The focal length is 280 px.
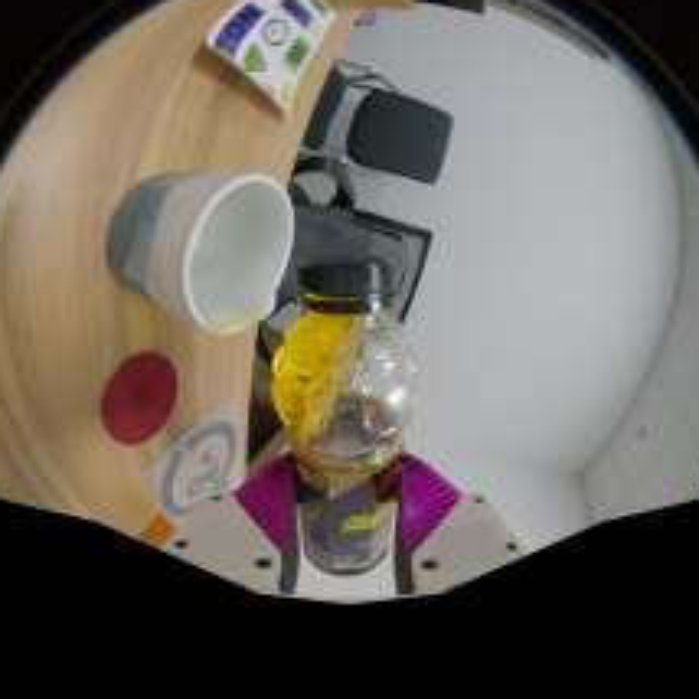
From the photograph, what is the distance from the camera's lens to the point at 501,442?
1519mm

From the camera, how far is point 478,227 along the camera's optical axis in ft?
3.793

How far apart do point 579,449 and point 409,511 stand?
213.7cm

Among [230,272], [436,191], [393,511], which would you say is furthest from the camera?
[436,191]

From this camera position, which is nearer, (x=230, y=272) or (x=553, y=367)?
(x=230, y=272)

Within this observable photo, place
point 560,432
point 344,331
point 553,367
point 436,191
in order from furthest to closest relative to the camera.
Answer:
1. point 560,432
2. point 553,367
3. point 436,191
4. point 344,331

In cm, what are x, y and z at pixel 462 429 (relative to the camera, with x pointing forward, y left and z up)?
(155.9, -66.8, -47.7)

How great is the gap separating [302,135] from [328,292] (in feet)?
0.894

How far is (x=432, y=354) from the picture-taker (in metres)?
1.450

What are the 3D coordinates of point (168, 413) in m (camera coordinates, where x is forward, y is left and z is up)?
(0.230, 0.175, -0.062)

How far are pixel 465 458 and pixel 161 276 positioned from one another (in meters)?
1.713

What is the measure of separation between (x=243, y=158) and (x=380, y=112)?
0.980 m

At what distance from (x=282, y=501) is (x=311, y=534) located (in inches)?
1.99

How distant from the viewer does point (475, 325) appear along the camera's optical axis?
1.332m

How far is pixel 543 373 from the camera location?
1310mm

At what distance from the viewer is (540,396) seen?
135.5cm

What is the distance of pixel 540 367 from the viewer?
130.3 centimetres

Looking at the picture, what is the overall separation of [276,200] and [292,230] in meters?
0.026

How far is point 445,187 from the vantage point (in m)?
1.129

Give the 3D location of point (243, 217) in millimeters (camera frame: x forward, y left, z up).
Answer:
(158, 67, 83)

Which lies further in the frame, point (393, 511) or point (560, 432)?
point (560, 432)

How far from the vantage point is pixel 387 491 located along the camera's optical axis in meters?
0.117

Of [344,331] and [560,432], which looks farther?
[560,432]
